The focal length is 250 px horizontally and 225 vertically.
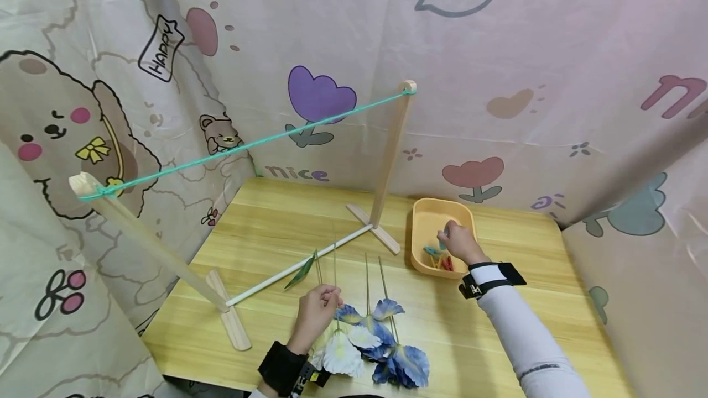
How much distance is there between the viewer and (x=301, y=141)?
646 mm

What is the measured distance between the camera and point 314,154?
2.261ft

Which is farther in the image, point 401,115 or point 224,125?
point 224,125

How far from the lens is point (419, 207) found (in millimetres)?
721

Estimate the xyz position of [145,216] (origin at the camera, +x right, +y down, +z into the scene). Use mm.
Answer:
(-419, 38, 517)

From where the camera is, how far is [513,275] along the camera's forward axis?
1.460 feet

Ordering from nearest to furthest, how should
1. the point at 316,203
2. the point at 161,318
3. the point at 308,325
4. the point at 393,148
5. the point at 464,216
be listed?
1. the point at 308,325
2. the point at 393,148
3. the point at 161,318
4. the point at 464,216
5. the point at 316,203

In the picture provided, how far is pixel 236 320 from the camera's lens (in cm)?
55.0

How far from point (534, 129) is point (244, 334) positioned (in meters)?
0.781

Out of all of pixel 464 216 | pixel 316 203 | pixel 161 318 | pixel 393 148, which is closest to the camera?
pixel 393 148

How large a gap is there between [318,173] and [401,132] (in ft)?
1.279

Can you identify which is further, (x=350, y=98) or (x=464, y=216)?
(x=464, y=216)

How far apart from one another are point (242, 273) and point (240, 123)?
40.8 centimetres

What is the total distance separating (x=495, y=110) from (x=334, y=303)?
1.696 feet

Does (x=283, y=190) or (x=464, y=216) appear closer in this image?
(x=464, y=216)

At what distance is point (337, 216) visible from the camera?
76.4 centimetres

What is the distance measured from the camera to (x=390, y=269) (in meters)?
0.653

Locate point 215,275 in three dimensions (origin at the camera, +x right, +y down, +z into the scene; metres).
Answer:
(-0.327, 0.205, 0.615)

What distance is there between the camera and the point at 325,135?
0.619 metres

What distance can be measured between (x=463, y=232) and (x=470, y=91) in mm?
311

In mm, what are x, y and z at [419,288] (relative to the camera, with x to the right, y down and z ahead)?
(170, 243, 625)

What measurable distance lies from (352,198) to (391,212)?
0.437 feet

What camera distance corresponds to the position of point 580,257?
66.2cm
